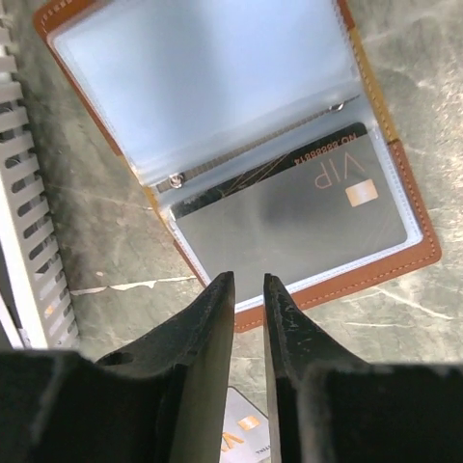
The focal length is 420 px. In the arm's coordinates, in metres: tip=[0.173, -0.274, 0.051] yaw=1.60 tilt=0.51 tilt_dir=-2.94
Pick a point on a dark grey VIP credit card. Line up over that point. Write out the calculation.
Dark grey VIP credit card: pixel (299, 217)
Where the gripper would land: (259, 248)
Error right in the picture ≈ 0.017 m
Error up in the picture ≈ 0.014 m
Picture right, in the arm's axes = (cos(yaw), sin(yaw)) = (cos(1.60), sin(1.60)) = (-0.029, 1.000)
Picture up, in the arm's axes = (-sin(yaw), cos(yaw)) = (-1.000, -0.029)
Move = error right × picture right + error up × picture up = 0.017 × (-0.029, 1.000) + 0.014 × (-1.000, -0.029) = (-0.014, 0.017) m
New position = tip + move = (0.173, -0.274) + (-0.014, 0.017) = (0.159, -0.257) m
Distance to move = √((-0.014)² + 0.017²) = 0.022 m
Already lined up (within 0.02 m)? 0.022 ≥ 0.02, so no
